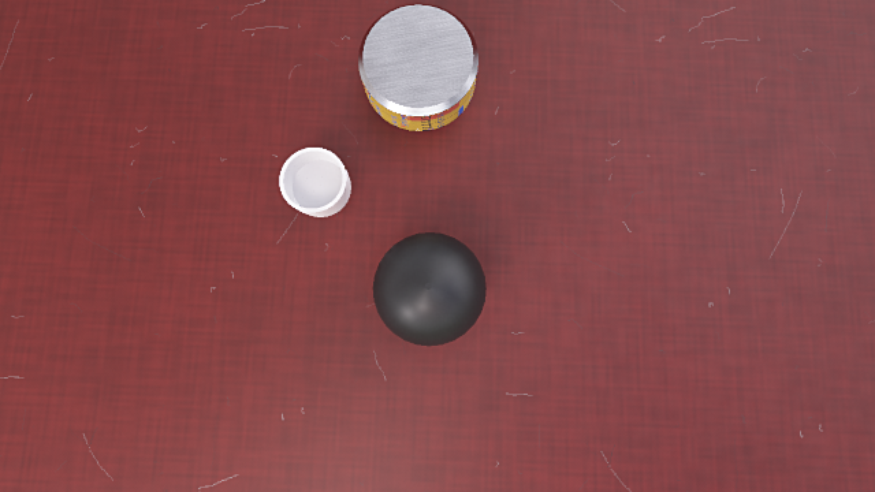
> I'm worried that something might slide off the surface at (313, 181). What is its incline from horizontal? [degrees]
0
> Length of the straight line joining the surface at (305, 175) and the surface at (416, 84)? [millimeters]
105
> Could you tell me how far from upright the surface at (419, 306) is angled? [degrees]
69
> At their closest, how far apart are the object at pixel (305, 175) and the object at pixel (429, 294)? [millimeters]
53
